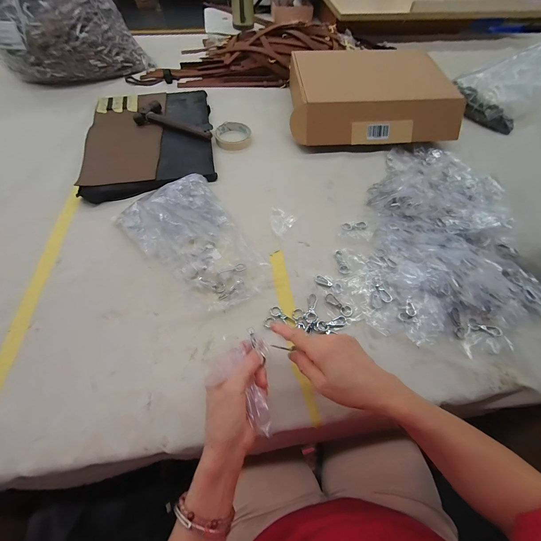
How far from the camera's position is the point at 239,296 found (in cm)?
39.7

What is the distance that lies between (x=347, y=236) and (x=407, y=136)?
338 millimetres

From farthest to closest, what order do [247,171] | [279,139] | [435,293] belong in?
[279,139] → [247,171] → [435,293]

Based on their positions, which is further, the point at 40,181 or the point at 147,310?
the point at 40,181

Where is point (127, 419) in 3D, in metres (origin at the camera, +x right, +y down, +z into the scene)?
(-0.175, 0.183, 0.317)

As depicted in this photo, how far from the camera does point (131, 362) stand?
352 millimetres

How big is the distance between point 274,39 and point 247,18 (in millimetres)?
414

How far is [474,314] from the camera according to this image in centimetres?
39.9

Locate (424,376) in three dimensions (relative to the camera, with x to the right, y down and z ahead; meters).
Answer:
(0.212, 0.146, 0.358)

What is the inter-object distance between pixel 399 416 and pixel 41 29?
1054mm

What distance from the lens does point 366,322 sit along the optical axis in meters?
0.39

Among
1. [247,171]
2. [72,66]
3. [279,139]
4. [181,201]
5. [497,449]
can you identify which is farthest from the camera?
[72,66]

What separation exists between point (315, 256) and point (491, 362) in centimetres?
29.5

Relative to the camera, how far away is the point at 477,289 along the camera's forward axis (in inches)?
15.68

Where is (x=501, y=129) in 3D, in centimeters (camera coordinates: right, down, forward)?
(64.5, -39.3, 72.4)

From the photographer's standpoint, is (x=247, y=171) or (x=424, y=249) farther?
(x=247, y=171)

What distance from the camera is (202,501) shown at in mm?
243

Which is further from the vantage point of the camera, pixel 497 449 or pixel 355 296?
pixel 355 296

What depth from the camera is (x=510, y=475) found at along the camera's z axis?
25.4 centimetres

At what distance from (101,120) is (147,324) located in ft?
1.79

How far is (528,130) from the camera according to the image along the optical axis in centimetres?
73.2

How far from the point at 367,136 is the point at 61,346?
27.43 inches

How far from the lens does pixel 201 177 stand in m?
0.49
